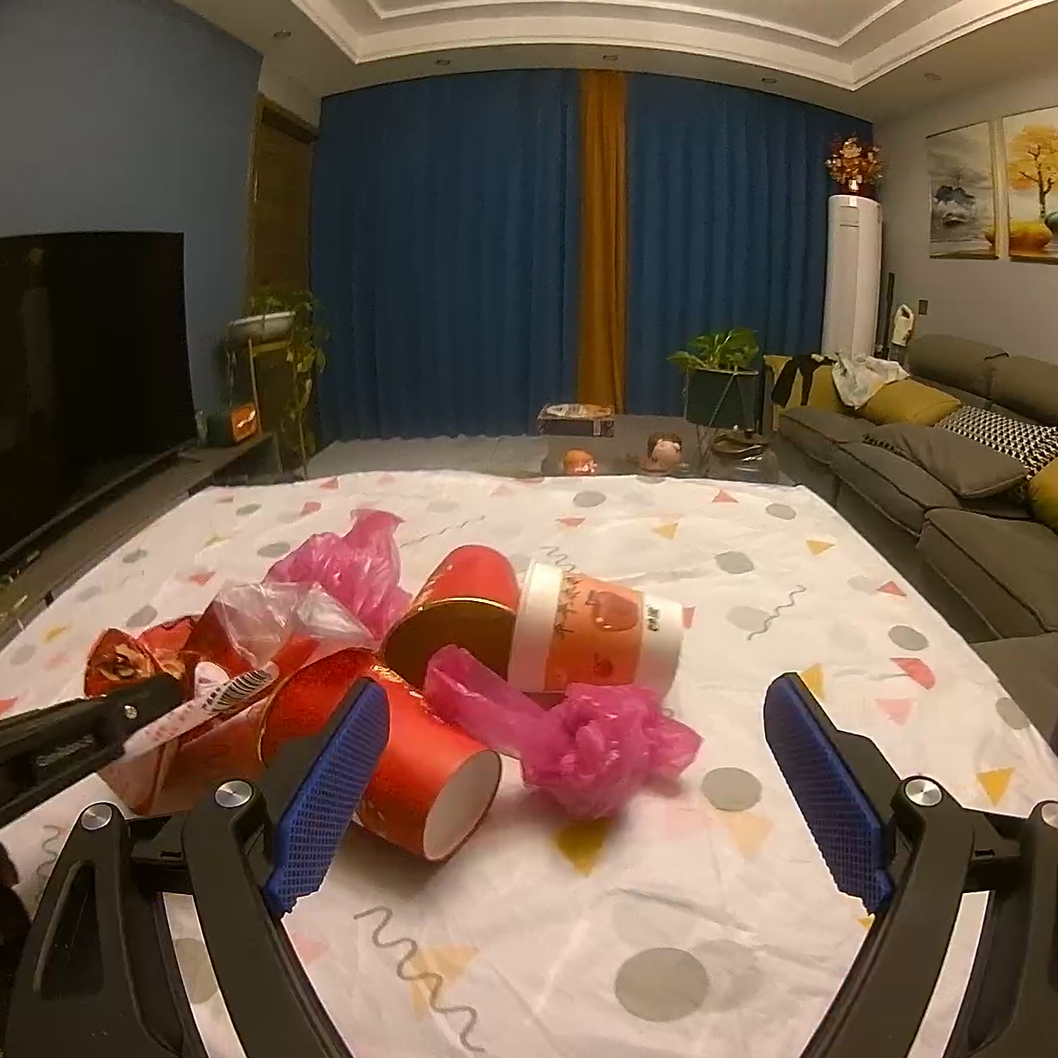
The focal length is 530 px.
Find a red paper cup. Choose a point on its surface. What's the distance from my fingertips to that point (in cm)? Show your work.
Where the fingertips would meet: pixel (578, 694), depth: about 12.9 cm
Red paper cup: pixel (579, 630), depth: about 24.5 cm
Forward = object depth - fingertip depth = 24.5 - 12.9 = 11.6 cm
Right of the fingertips: about 0.1 cm
Down from the fingertips: about 0.2 cm
Straight-line distance = sqrt(forward^2 + right^2 + down^2) = sqrt(11.6^2 + 0.1^2 + 0.2^2) = 11.6 cm
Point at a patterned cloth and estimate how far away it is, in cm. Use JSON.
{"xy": [665, 952], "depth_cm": 14.7}
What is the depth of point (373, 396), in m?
3.089
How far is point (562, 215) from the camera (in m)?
2.686
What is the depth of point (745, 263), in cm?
281.7
